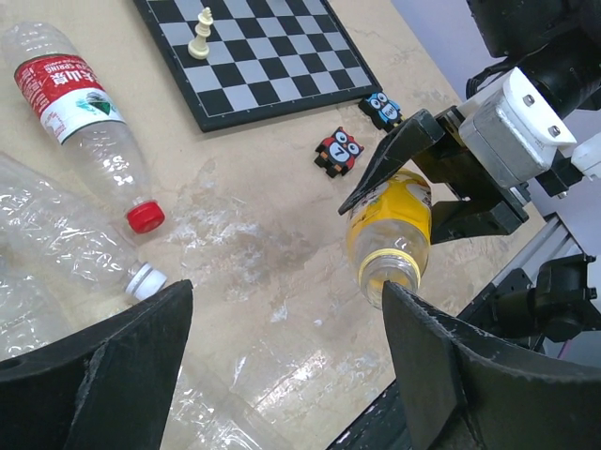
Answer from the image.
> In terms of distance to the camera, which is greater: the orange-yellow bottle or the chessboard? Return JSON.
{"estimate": "chessboard"}
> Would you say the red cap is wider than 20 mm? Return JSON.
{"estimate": true}
